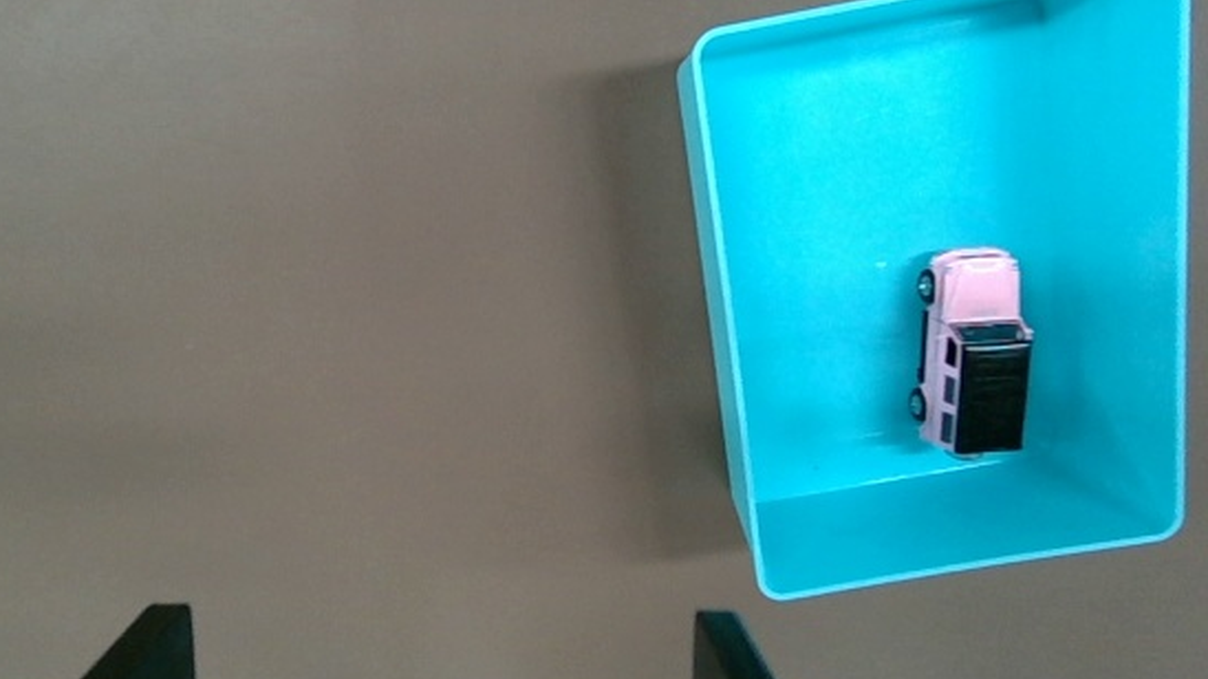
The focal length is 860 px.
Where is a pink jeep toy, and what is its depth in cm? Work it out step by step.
Pixel: (975, 360)
Endpoints: (964, 455), (980, 249)
Size in the image = √((980 - 964)² + (455 - 249)²) = 207 px
Actual size ≈ 11.7 cm
Distance from the camera = focal length · actual size / size in the image = 860 · 11.7 / 207 = 48.6 cm
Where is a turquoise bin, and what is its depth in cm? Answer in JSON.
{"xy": [867, 137], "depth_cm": 49.5}
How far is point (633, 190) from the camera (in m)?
0.499
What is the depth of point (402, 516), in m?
0.547
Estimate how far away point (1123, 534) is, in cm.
44.6
